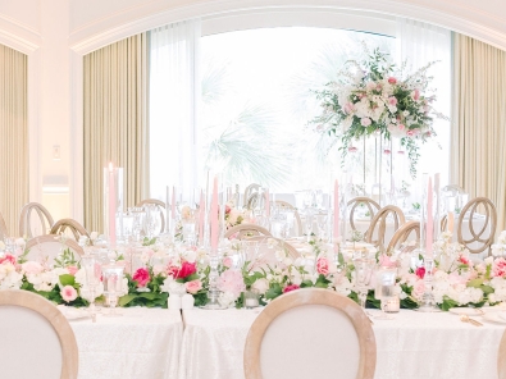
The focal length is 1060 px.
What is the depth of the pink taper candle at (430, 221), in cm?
480.9
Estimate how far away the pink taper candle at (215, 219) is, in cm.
489.8
